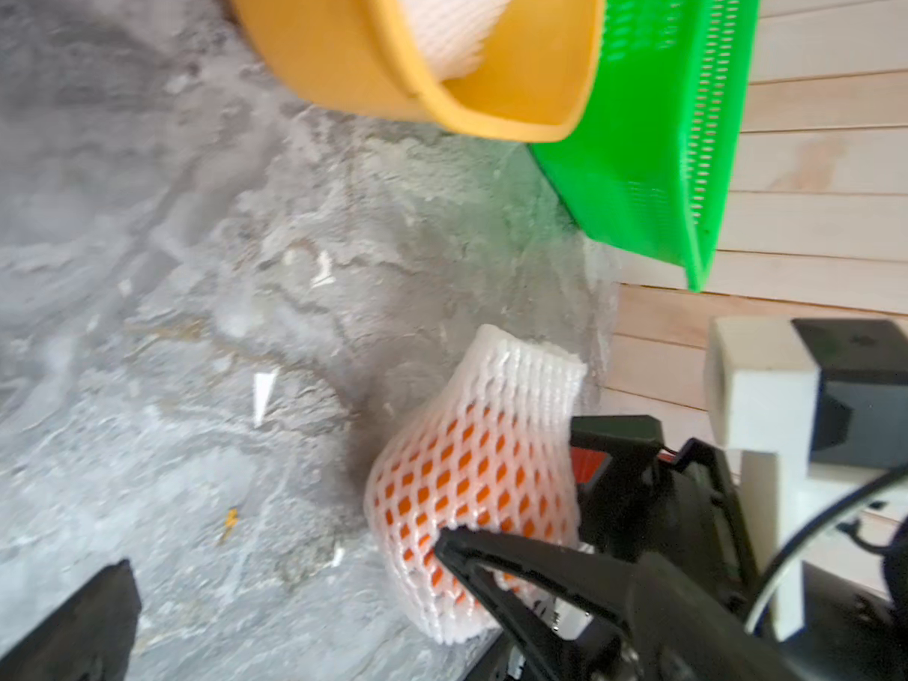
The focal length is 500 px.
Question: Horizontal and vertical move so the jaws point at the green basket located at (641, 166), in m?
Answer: Right: 0.141 m / up: 0.022 m.

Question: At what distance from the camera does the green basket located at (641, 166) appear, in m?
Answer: 0.273 m.

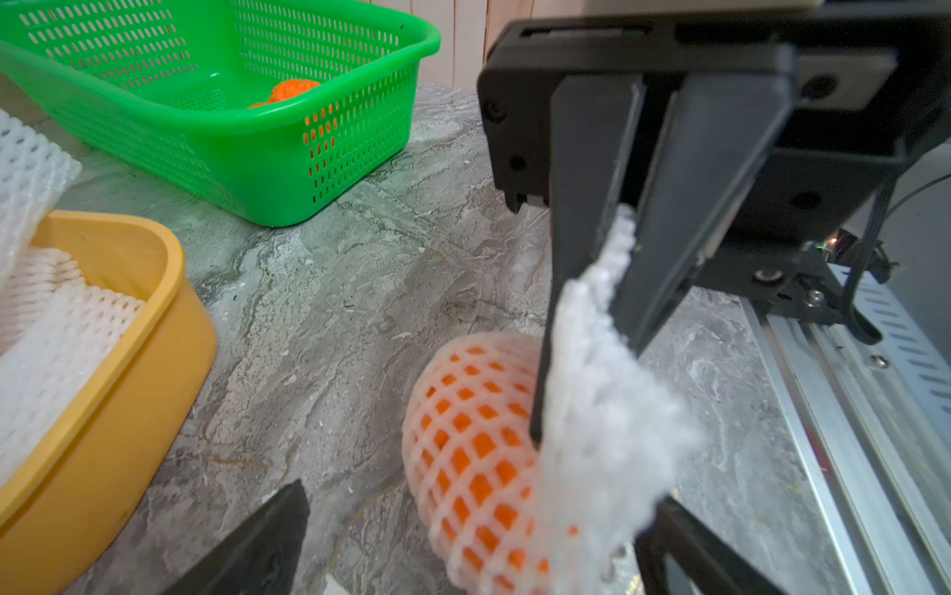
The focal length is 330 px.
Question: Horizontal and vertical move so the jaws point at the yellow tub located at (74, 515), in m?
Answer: Left: 0.136 m / down: 0.025 m.

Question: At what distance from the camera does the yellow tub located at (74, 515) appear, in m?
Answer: 0.115 m.

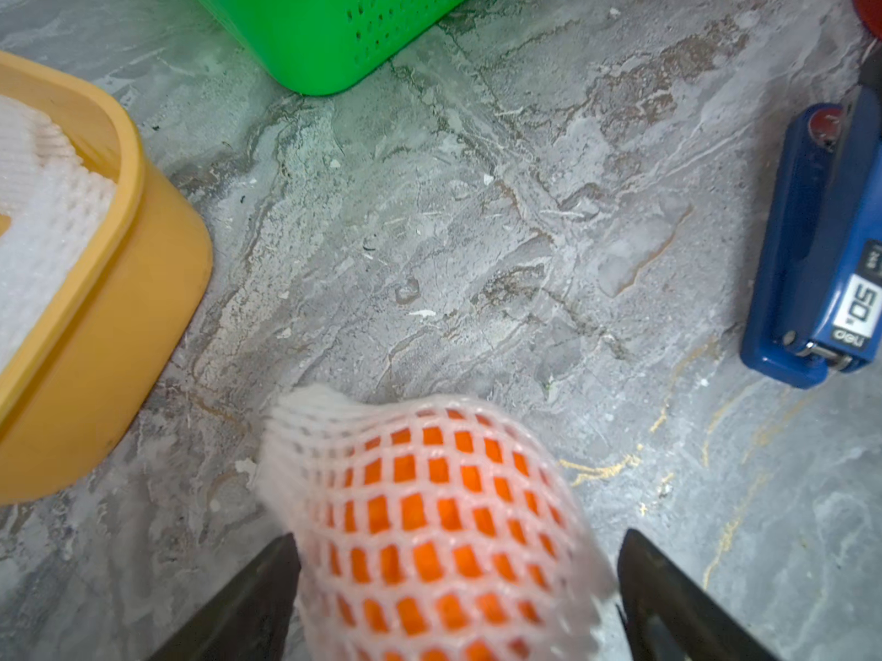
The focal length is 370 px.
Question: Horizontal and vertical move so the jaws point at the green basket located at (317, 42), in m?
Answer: Left: 0.067 m / up: 0.127 m.

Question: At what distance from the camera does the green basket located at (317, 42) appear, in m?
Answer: 0.180 m.

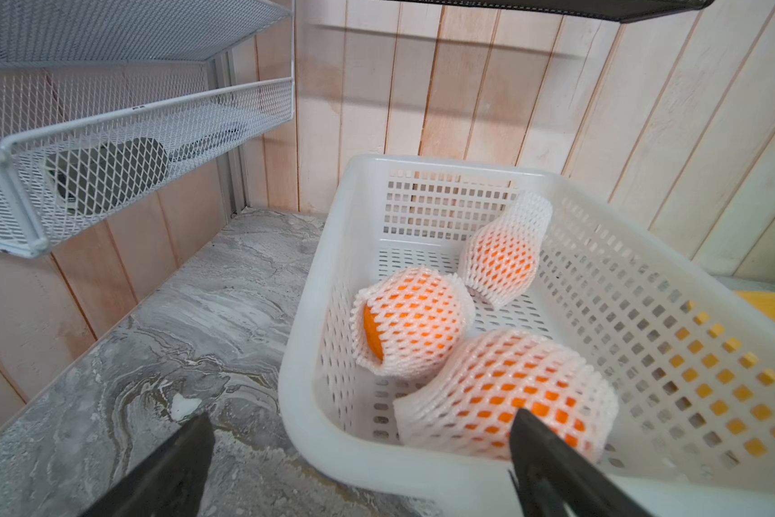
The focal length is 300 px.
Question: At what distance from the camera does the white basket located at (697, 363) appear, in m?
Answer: 0.171 m.

